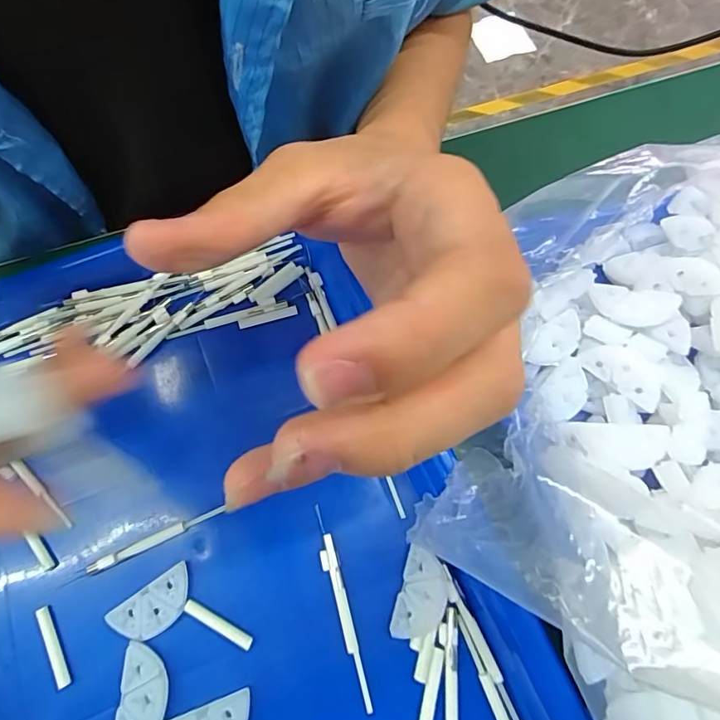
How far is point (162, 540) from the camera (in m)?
0.23
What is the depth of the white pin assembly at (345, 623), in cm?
22.3
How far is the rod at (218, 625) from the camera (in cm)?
21.9
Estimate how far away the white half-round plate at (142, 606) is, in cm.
22.2
